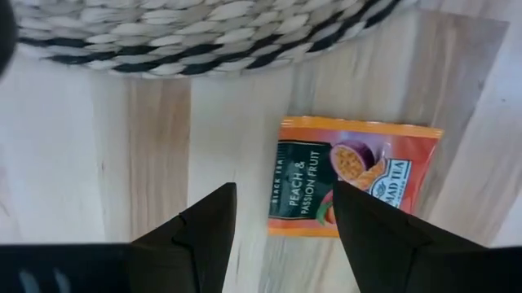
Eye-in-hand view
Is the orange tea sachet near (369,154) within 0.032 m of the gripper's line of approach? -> No.
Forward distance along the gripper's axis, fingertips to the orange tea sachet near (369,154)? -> Roughly 0.9 in.
